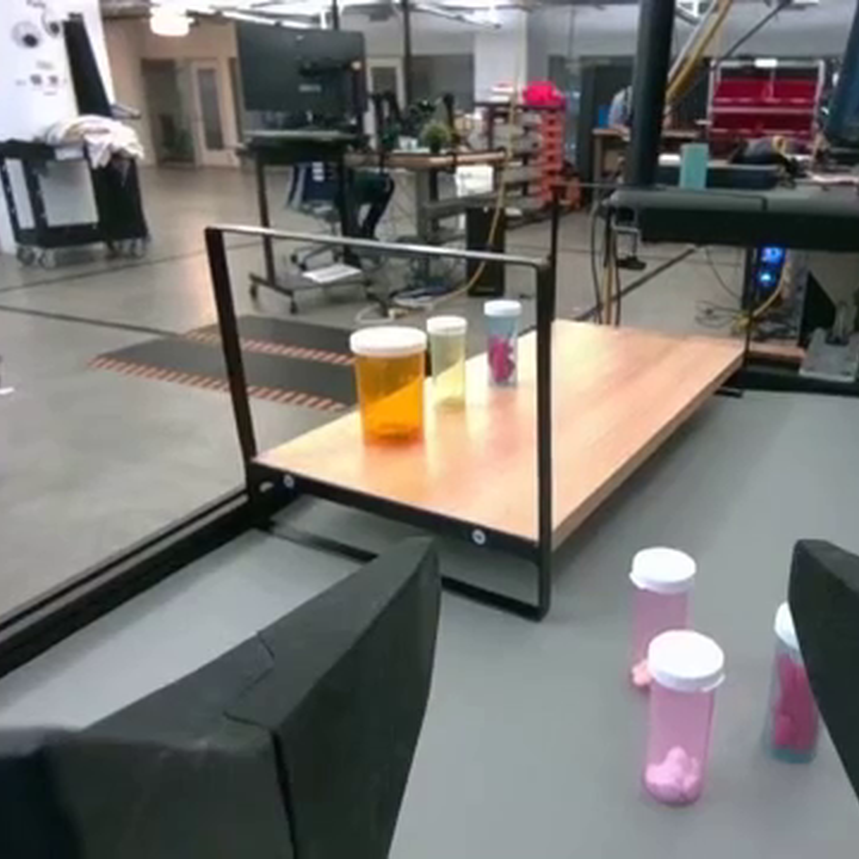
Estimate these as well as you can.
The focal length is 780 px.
Suppose the yellowish bottle near (385,347) stays put and the gripper edges left from the camera's view. Does the gap between them shrink? -> Yes
If the yellowish bottle near (385,347) should be pushed toward the pink bottle near (688,659), do the fingers go on its left or right side in the camera image? -> Left
Pulling the pink bottle near (688,659) toward the side edge of the photo it's closest to: left or right? -> Right
